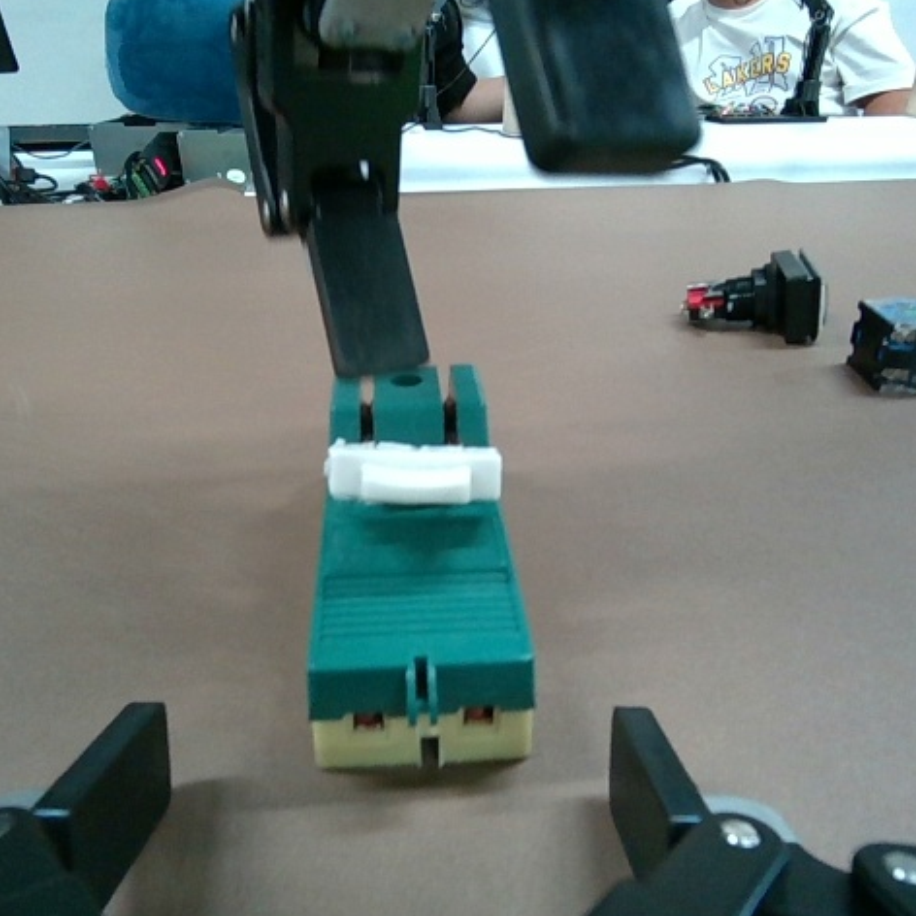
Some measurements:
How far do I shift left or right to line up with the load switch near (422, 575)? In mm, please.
7 mm to the right
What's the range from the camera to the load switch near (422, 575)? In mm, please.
~161 mm
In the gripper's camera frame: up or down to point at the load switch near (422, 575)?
Up
